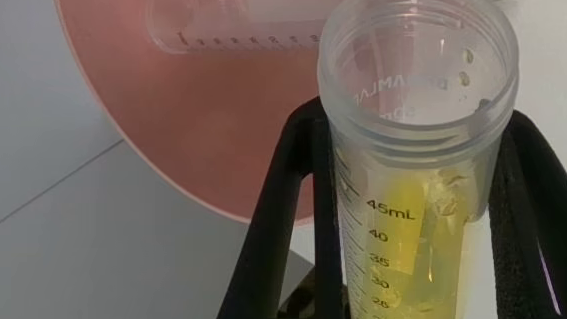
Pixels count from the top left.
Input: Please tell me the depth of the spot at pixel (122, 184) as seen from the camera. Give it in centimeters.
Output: I'd estimate 48.0 cm.
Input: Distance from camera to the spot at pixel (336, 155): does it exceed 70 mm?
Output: Yes.
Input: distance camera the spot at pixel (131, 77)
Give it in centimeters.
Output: About 29.3 cm.
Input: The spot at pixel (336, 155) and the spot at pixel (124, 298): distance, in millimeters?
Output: Approximately 466 mm.
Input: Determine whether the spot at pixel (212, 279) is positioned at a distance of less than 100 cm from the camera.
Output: Yes.
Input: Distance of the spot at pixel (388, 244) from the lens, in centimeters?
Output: Roughly 12.2 cm from the viewpoint.
